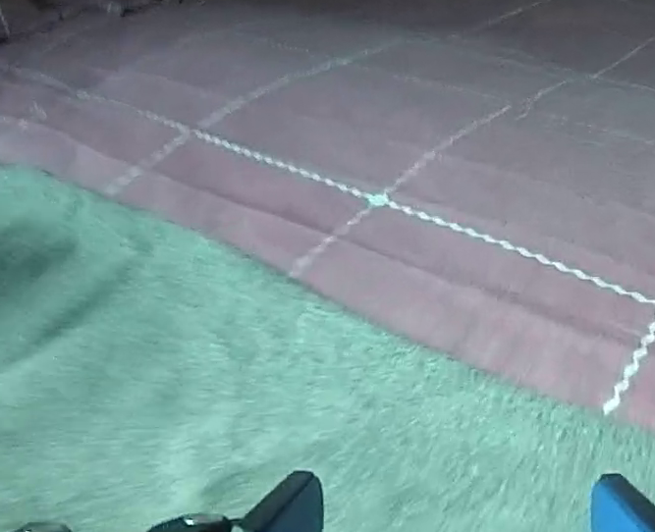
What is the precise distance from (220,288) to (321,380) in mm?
71

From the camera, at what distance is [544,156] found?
0.397m

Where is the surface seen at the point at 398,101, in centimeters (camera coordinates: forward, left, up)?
(47.2, -4.4, 10.8)

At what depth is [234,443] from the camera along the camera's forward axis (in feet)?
0.760

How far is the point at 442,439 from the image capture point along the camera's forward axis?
0.230 m

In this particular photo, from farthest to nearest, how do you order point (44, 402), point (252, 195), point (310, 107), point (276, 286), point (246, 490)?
point (310, 107) → point (252, 195) → point (276, 286) → point (44, 402) → point (246, 490)

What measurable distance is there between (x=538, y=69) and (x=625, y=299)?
29.0 centimetres

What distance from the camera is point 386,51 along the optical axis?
1.845 ft

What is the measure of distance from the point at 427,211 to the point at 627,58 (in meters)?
0.326

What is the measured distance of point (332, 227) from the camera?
0.353 metres

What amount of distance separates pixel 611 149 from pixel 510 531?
0.914 feet

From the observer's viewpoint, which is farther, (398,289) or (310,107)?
(310,107)

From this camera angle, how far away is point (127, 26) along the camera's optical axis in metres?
0.676

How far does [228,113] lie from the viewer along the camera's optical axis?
473 millimetres

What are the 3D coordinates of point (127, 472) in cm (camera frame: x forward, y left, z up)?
(21.9, 6.5, -6.3)

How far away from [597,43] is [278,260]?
0.417m

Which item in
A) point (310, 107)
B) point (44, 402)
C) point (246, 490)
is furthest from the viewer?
point (310, 107)

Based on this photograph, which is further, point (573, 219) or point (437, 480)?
point (573, 219)

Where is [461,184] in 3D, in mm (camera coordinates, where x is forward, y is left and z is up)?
(374, -68, 43)

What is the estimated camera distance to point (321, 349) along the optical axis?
0.879ft

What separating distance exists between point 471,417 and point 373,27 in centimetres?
46.8

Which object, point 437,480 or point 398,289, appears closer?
point 437,480

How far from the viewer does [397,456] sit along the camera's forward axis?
22.5 centimetres
